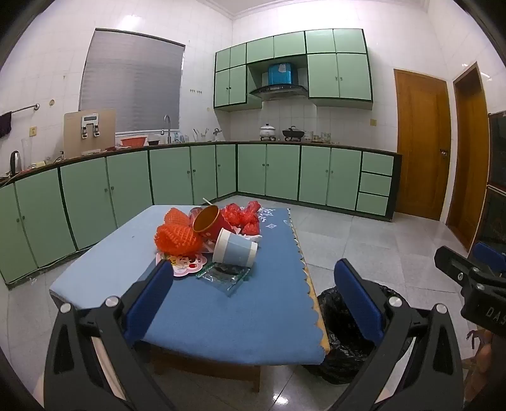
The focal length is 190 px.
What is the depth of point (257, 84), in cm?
265.9
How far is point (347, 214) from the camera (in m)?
2.128
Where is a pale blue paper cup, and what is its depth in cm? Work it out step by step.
Location: (234, 250)
Endpoints: (216, 244), (255, 254)
Size in pixels = sqrt((255 - 216)**2 + (254 - 244)**2) = 40 px
True size ~ 7.6 cm
Distance from the camera = focal length * true size / size in pixels = 190 * 7.6 / 40 = 36.1 cm
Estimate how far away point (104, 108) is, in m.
1.399
